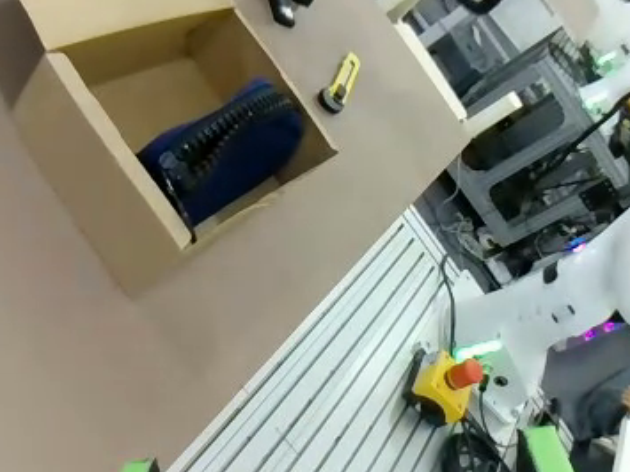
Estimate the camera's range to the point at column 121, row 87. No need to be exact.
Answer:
0.58 metres
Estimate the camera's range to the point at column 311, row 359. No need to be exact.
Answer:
0.80 metres
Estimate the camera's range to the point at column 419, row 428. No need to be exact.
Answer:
0.87 metres
